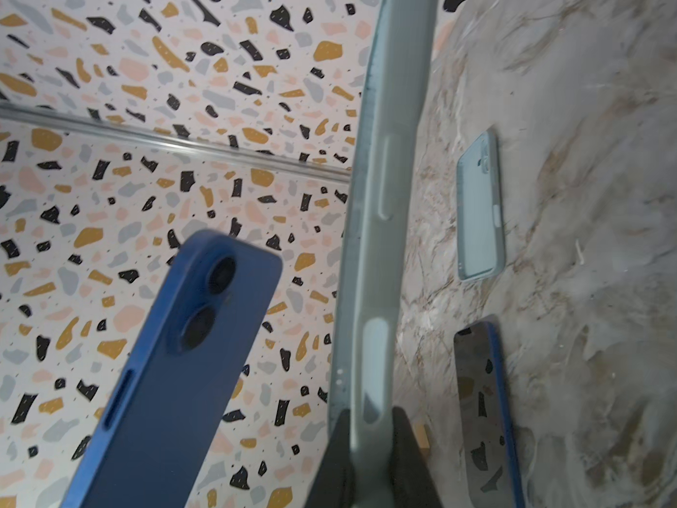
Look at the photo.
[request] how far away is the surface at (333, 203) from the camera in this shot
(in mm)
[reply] 945 mm
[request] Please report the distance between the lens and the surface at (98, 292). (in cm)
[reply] 80.4 cm
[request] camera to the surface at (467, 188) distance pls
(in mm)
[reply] 375 mm
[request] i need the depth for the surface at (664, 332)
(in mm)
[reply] 158 mm
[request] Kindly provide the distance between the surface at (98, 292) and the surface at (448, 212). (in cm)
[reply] 79.3 cm
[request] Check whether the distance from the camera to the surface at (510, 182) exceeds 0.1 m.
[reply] yes
